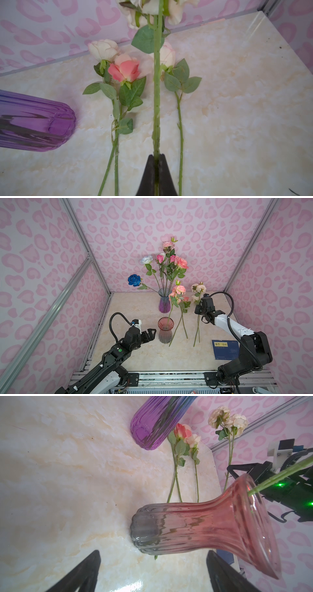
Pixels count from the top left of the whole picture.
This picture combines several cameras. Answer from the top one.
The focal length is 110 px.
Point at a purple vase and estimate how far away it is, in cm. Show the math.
Location: (33, 122)
Endpoints: (32, 150), (39, 97)
Size in pixels = sqrt((39 - 32)^2 + (150 - 97)^2) = 53 px
Real size ≈ 9.9 cm
Depth = focal length * real size / size in pixels = 110 * 9.9 / 53 = 20.5 cm
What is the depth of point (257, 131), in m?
0.21
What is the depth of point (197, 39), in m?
0.32
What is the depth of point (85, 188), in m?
0.22
